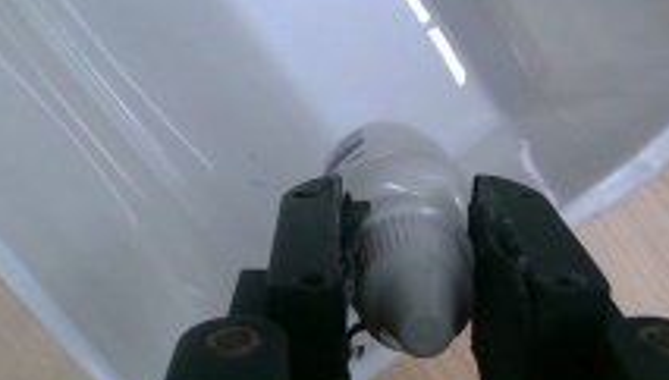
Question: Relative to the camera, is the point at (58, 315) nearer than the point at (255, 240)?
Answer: Yes.

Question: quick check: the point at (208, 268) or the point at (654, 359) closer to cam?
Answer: The point at (654, 359).

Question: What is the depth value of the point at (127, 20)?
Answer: 28.5 cm.

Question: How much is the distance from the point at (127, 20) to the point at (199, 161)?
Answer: 6.5 cm.

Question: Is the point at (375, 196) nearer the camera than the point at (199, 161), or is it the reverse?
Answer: The point at (375, 196).

